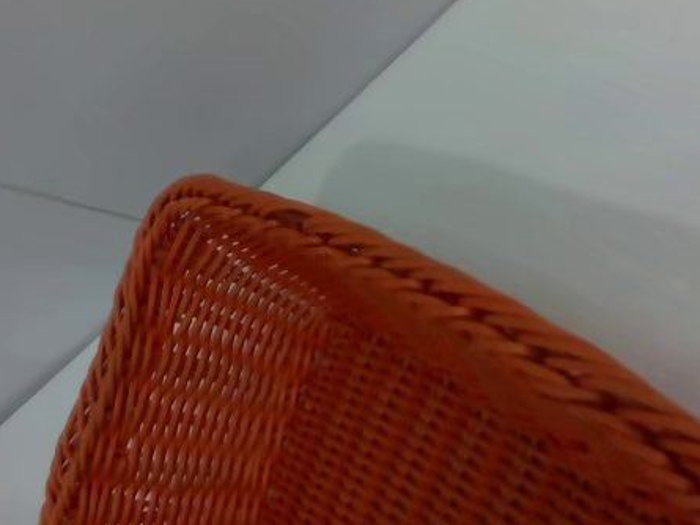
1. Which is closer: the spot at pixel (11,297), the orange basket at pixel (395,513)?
orange basket at pixel (395,513)
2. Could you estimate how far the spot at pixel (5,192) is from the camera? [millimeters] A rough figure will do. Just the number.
466
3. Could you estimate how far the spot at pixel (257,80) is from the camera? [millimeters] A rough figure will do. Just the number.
442
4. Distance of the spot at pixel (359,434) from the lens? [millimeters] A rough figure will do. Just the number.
418
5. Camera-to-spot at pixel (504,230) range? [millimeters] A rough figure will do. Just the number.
400
